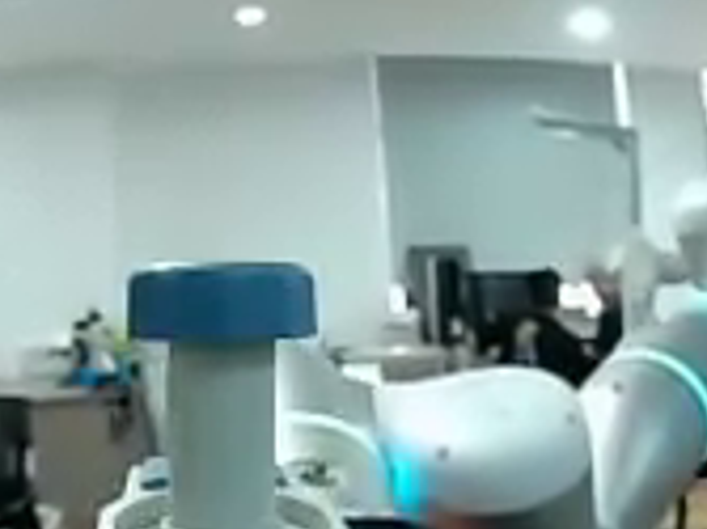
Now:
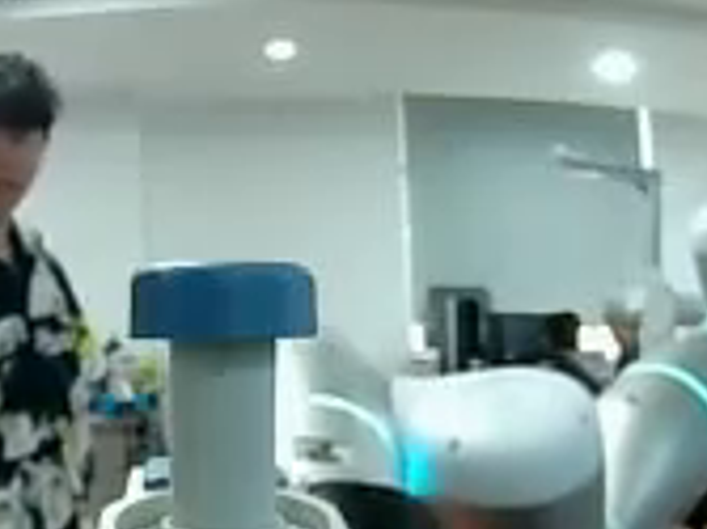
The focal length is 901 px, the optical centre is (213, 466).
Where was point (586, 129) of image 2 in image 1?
[561, 84]
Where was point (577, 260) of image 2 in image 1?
[556, 215]
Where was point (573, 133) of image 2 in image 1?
[549, 90]
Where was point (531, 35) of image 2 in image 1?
out of view
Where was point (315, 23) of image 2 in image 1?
out of view
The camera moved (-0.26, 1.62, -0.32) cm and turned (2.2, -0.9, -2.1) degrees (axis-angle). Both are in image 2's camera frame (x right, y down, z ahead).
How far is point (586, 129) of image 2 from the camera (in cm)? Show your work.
Match in image 1: (561, 84)
Lens distortion: too large to triangulate
Estimated depth ~ 518.1 cm
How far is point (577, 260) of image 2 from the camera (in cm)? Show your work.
Match in image 1: (556, 215)
Lens distortion: too large to triangulate
Estimated depth ~ 530.6 cm
